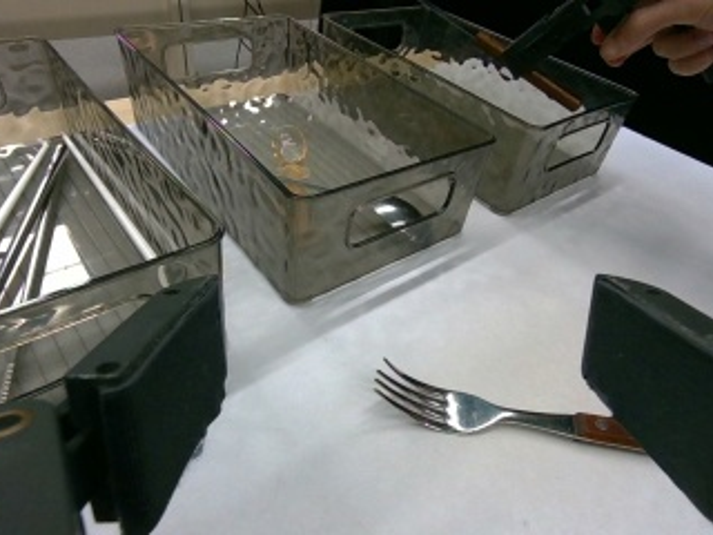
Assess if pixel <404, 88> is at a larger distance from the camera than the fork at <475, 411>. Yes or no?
yes
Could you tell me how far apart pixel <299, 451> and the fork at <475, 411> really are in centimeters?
8.9 cm
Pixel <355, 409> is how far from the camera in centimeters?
23.6 cm
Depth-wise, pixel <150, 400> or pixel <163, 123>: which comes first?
pixel <150, 400>
